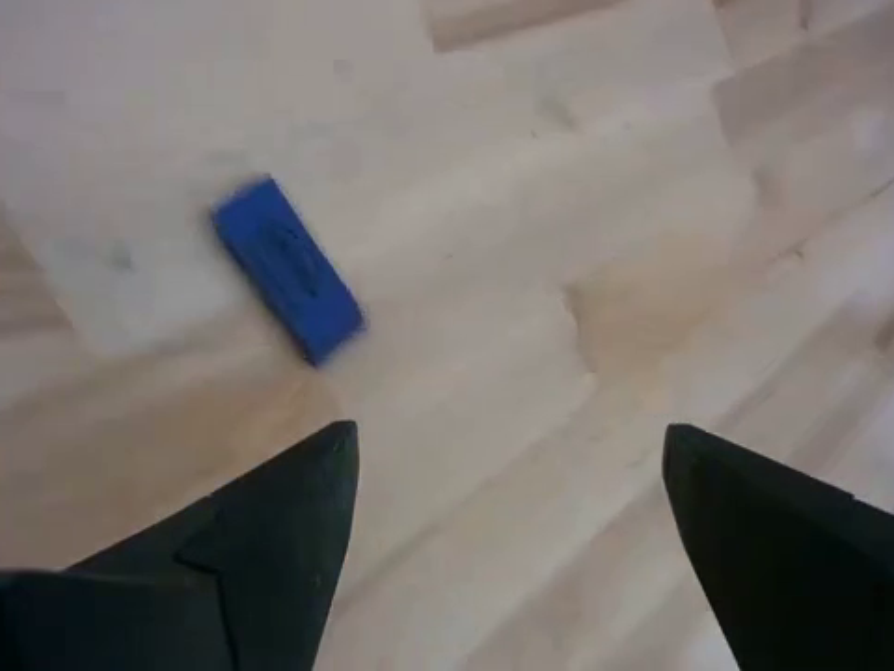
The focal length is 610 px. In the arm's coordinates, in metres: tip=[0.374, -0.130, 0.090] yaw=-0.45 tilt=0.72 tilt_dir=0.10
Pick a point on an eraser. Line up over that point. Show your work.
Eraser: pixel (289, 271)
Going straight down, the gripper lands at: (331, 411)
Error right in the picture ≈ -0.014 m
Error up in the picture ≈ 0.038 m
Picture right, in the arm's axes = (cos(yaw), sin(yaw)) = (cos(-0.45), sin(-0.45)) = (0.900, -0.435)
Picture up, in the arm's axes = (-sin(yaw), cos(yaw)) = (0.435, 0.900)
Move = error right × picture right + error up × picture up = -0.014 × (0.900, -0.435) + 0.038 × (0.435, 0.900) = (0.004, 0.040) m
Target = tip + move = (0.374, -0.130) + (0.004, 0.040) = (0.378, -0.090) m
Length of the move = √(0.004² + 0.040²) = 0.040 m
Lined up before moving (within 0.02 m)? 0.040 ≥ 0.02, so no
